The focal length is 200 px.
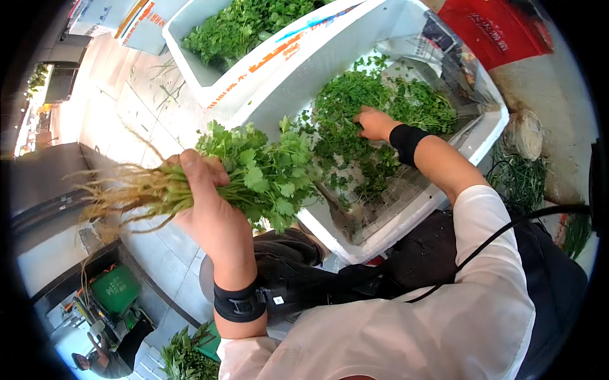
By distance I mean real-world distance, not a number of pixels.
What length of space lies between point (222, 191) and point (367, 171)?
0.518 metres

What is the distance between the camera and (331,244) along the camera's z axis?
0.412m

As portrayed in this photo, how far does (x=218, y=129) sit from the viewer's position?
0.201 metres

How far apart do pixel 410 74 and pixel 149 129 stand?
1.161m

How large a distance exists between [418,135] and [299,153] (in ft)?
0.799

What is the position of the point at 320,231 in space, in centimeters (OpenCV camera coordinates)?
(2.8, 9.2, 40.5)

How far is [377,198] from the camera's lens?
0.582 metres

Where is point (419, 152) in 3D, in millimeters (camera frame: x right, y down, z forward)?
(199, -64, 304)

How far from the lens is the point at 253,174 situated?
20.9 cm

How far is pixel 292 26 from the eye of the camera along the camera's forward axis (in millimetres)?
311

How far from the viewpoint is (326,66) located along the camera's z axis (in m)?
0.424

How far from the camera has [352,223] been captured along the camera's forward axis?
558 mm

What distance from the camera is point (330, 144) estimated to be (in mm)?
617

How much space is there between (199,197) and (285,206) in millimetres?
120

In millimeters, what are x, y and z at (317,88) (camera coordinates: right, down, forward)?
(30, -304, 543)

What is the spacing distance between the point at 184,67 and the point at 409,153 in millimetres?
572

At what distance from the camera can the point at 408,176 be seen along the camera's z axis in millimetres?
517
